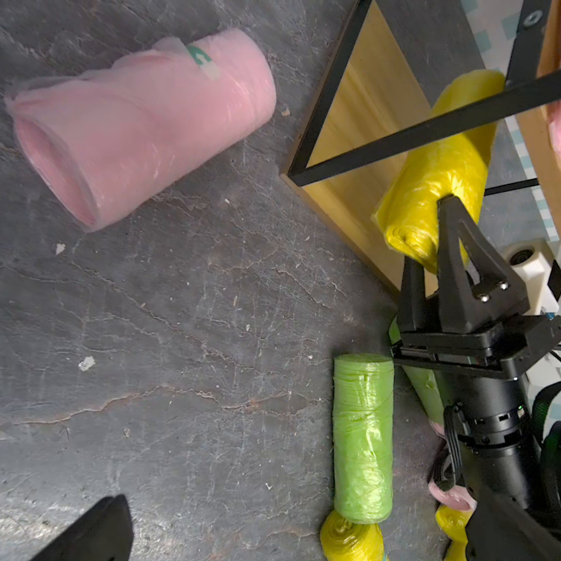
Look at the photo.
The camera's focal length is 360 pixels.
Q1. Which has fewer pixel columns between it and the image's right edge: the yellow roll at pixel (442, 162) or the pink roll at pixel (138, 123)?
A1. the yellow roll

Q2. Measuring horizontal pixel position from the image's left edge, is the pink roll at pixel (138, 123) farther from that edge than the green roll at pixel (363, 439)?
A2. no

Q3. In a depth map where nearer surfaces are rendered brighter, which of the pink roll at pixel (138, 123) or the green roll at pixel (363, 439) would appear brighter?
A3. the pink roll

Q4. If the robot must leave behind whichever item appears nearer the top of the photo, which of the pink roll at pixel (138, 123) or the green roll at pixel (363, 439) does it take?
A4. the green roll

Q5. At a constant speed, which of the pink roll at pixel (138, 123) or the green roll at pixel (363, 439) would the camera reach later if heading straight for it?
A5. the green roll

